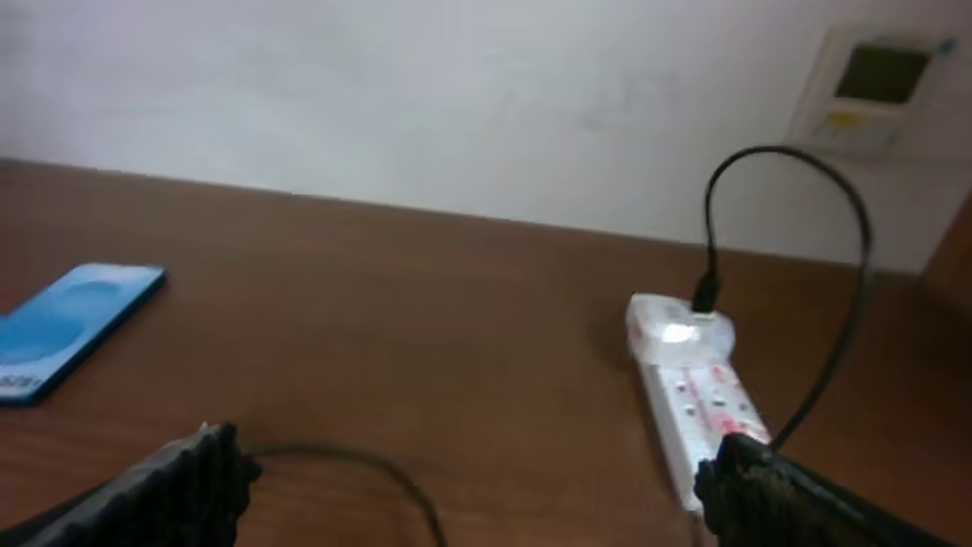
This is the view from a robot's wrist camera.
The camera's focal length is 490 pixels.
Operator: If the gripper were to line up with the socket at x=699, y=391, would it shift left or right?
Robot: Right.
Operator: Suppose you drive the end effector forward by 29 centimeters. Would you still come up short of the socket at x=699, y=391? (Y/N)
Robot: N.
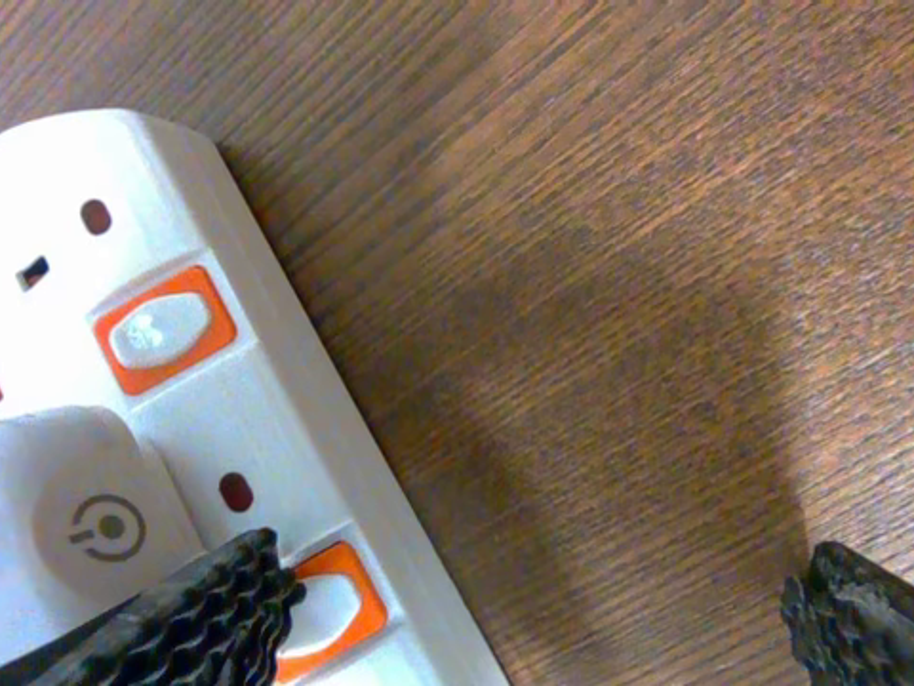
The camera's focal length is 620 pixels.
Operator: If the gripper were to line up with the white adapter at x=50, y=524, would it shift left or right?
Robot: Left.
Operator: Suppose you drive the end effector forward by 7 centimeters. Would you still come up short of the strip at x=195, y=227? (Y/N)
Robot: N.
